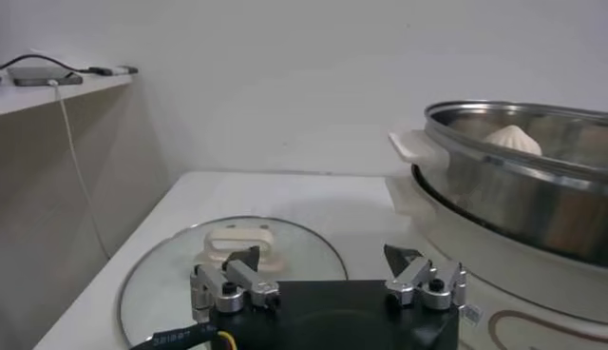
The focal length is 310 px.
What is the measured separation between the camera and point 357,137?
0.69 metres

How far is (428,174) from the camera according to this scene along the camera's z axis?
0.33 m

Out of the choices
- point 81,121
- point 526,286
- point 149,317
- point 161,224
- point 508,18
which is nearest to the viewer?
point 526,286

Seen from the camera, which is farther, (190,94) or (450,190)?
(190,94)

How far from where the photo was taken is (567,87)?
0.64 m

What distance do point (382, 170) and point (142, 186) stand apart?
568mm

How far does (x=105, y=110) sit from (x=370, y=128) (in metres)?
0.58

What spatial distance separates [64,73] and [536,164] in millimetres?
635

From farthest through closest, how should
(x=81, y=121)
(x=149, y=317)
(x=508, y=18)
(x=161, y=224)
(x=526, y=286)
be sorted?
(x=81, y=121)
(x=508, y=18)
(x=161, y=224)
(x=149, y=317)
(x=526, y=286)

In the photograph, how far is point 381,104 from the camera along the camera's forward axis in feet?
2.19

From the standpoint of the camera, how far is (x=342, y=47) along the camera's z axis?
0.62m

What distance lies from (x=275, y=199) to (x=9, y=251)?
76.7 centimetres

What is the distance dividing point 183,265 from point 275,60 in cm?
42.5

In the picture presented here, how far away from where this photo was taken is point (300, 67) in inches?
25.01

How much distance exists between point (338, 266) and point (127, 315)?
0.853 feet

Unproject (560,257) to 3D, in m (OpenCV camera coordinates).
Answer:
(0.191, 0.060, 0.233)

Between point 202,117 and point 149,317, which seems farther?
point 202,117

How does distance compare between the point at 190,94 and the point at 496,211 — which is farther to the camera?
the point at 190,94

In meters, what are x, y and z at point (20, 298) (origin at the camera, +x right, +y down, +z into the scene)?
(-0.812, 0.339, 0.876)

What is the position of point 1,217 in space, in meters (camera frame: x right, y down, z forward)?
(-0.761, 0.098, 0.770)

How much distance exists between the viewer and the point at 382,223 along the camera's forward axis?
54.6 cm

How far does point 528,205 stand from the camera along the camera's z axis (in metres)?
0.24

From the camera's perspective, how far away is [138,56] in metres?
0.63
